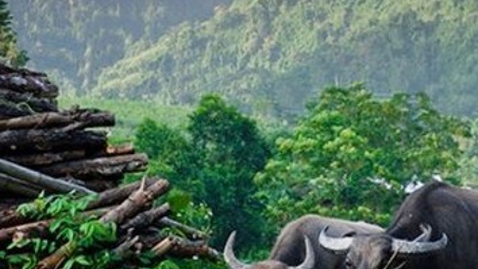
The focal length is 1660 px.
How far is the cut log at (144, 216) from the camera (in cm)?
1196.9
